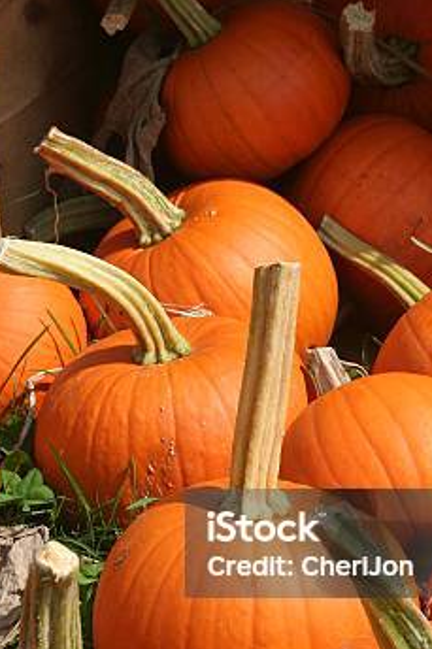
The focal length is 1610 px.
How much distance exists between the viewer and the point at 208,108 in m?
3.35

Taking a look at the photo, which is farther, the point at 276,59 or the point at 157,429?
the point at 276,59

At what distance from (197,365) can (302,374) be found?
0.96ft

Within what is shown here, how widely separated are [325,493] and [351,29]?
131cm

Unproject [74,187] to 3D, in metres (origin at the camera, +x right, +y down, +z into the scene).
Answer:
(-0.32, -0.31, 3.67)

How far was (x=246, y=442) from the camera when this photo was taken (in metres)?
2.19

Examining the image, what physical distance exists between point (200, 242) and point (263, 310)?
3.00 feet

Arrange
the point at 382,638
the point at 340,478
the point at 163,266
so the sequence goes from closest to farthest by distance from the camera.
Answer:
the point at 382,638, the point at 340,478, the point at 163,266

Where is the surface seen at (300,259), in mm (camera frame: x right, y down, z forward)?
(165, -126, 3129)

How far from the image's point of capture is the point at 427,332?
278 cm

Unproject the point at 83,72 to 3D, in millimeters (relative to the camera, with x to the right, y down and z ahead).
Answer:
(-308, -589, 3801)

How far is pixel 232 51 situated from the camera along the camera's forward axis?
11.0 ft

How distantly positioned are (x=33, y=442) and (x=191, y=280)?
42 centimetres

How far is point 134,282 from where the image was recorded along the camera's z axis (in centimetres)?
263

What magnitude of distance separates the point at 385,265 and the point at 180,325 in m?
0.45

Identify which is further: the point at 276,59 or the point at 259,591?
the point at 276,59

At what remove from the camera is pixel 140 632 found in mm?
2186

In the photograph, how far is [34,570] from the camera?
1670 mm

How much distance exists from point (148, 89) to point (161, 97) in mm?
32

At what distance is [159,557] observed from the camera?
2.21 meters

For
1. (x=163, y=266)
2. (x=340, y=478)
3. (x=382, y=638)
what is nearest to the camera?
(x=382, y=638)

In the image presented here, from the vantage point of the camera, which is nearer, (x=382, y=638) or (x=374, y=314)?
(x=382, y=638)

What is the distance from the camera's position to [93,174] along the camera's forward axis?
9.74 ft
